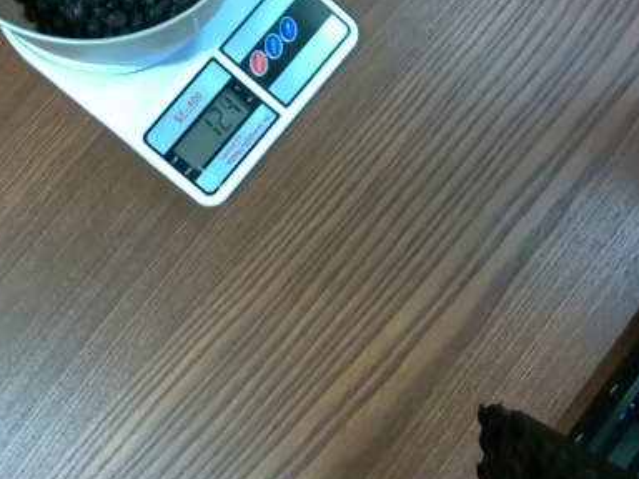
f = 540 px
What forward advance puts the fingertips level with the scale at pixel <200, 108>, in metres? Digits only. 0.257
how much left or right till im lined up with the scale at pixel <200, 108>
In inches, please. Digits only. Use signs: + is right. -1.0
